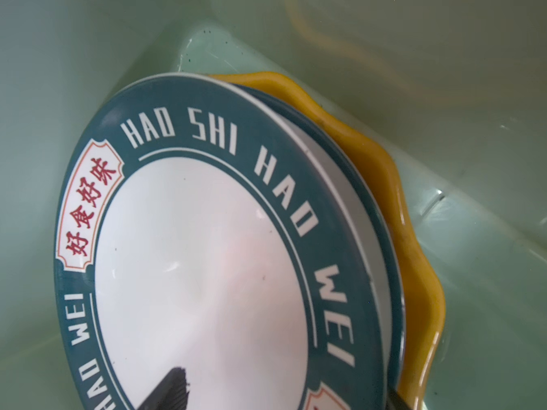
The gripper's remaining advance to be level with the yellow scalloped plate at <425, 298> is 1.2cm.
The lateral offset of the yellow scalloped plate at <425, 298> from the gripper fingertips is 5.5cm right.
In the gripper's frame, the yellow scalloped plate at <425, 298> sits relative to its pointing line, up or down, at 2.4cm up.
